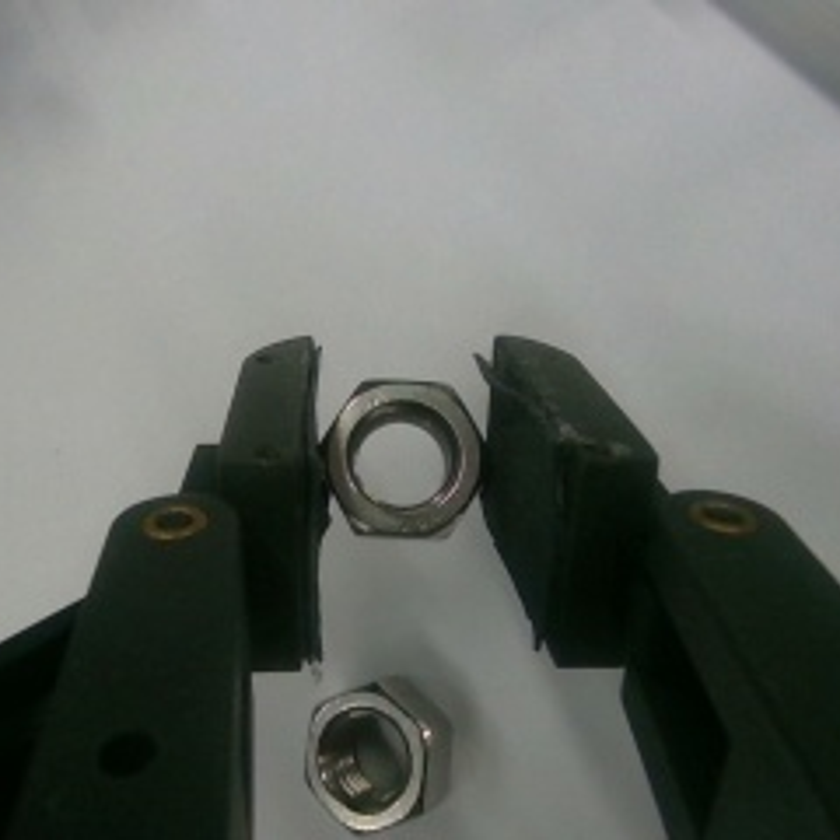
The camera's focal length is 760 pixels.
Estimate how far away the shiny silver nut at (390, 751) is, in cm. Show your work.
Physical size ≈ 2.3 cm
Opposite edges: (308, 781), (449, 730)
Size in pixels = √((449 - 308)² + (781 - 730)²) = 150 px
Depth = focal length · physical size / size in pixels = 760 · 2.3 / 150 = 11.7 cm
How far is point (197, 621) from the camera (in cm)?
6.1
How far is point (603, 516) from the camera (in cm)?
7.7
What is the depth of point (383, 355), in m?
0.141
